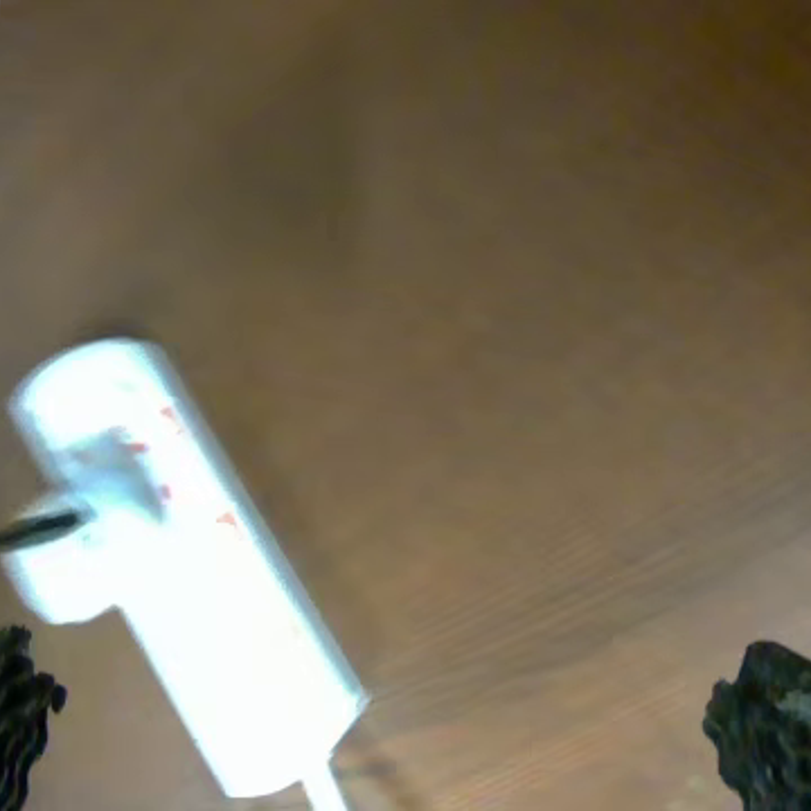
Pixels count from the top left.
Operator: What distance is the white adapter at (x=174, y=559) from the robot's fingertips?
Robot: 0.234 meters
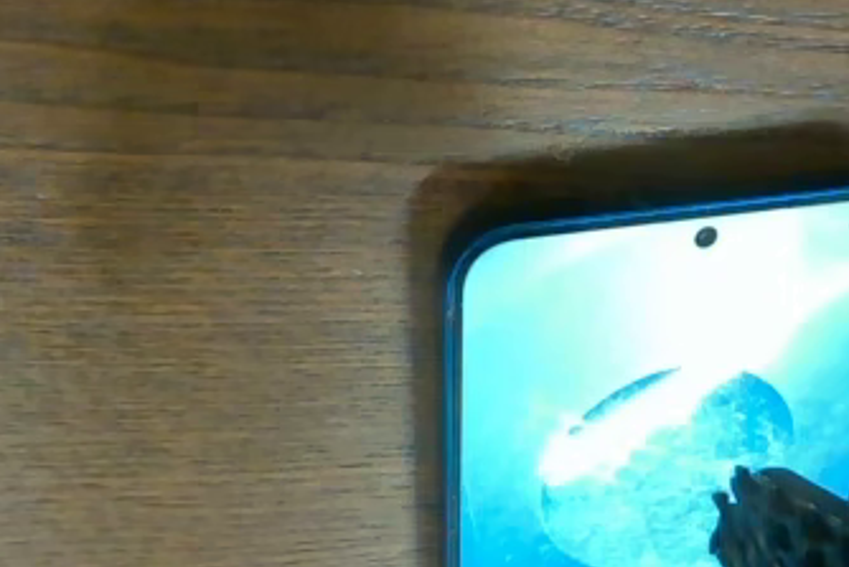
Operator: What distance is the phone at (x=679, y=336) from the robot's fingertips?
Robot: 0.059 meters
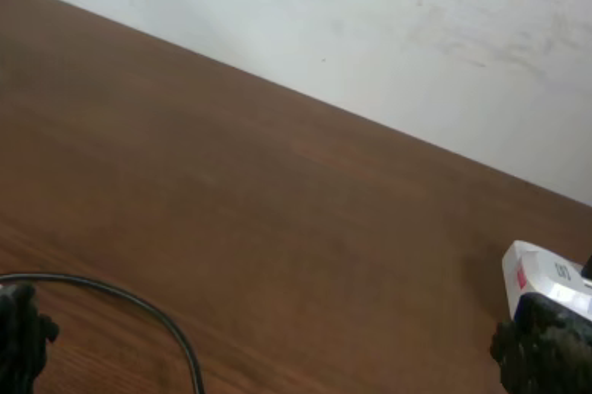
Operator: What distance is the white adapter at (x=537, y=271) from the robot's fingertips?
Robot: 0.316 meters
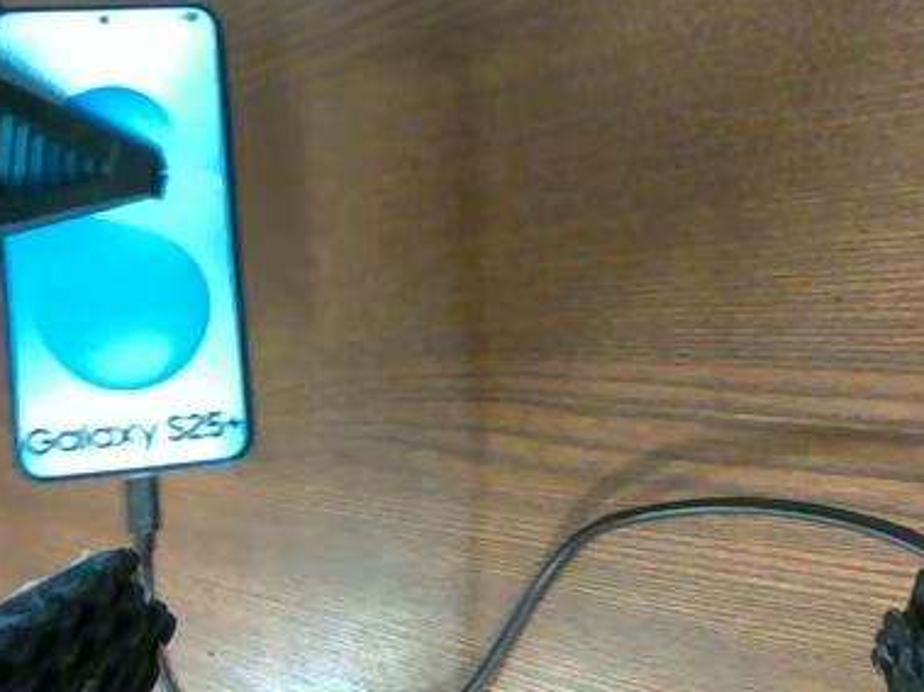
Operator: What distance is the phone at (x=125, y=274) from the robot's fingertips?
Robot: 0.221 meters
